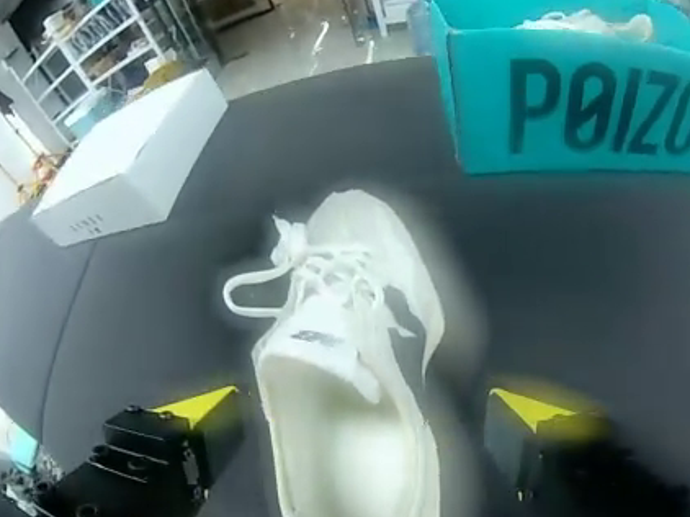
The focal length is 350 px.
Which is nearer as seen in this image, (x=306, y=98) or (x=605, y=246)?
(x=605, y=246)

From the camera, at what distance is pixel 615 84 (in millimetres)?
206

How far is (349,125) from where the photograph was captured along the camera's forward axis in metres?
0.443

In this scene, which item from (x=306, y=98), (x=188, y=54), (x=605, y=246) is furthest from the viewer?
(x=188, y=54)

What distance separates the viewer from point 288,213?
38.0 cm

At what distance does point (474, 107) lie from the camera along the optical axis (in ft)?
0.883

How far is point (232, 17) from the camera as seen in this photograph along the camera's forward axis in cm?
409.8

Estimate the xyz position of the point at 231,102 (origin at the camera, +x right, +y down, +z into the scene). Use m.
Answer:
(-0.229, -0.310, 0.612)

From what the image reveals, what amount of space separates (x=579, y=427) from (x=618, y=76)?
30.0 centimetres

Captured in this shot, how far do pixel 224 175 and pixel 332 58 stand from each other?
2395mm

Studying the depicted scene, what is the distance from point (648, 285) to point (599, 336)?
3.03 inches

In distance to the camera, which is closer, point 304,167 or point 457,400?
point 457,400

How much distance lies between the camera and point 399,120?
419 mm

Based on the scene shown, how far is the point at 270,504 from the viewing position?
0.218m

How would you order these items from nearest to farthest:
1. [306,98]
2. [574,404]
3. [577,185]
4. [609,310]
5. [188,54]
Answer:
[574,404], [609,310], [577,185], [306,98], [188,54]

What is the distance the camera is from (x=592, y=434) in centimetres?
6.5

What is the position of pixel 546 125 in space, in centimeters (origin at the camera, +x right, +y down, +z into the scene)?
(18.6, -12.7, 26.5)

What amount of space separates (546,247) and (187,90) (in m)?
0.564

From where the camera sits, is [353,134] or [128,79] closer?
[353,134]

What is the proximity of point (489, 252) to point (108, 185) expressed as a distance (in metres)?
0.485

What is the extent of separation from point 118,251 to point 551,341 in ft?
1.879

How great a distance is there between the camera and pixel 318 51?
2.548m

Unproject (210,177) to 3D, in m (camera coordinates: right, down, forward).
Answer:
(-0.200, -0.120, 0.475)
